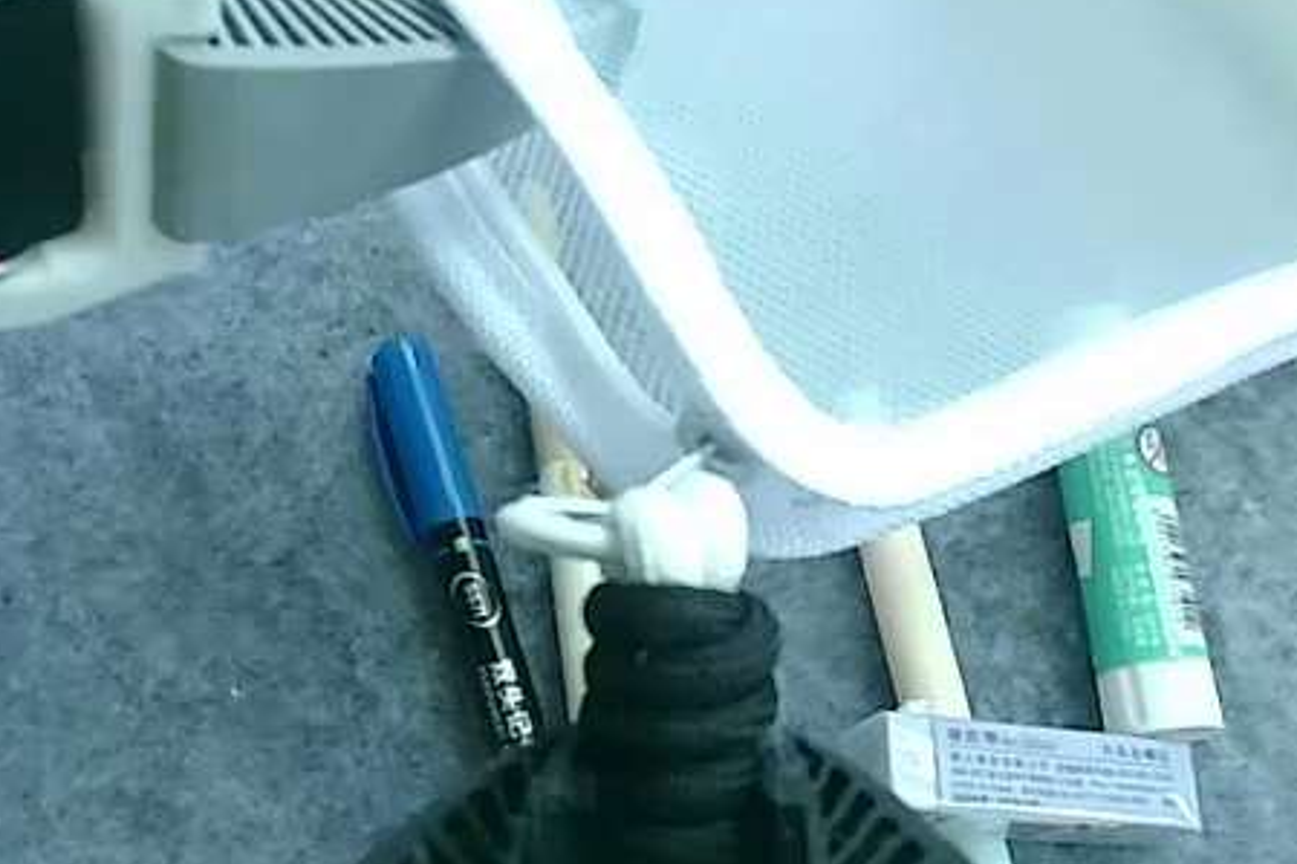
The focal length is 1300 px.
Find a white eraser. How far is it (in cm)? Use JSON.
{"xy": [1035, 775], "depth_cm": 21.0}
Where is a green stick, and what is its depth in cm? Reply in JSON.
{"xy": [1133, 576], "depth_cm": 22.9}
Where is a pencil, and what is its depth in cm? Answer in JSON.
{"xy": [911, 622], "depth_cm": 23.1}
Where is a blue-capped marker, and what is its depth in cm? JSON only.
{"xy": [449, 547], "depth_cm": 23.5}
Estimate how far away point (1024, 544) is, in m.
0.249
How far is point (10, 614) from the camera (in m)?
0.235
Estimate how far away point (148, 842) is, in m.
0.222
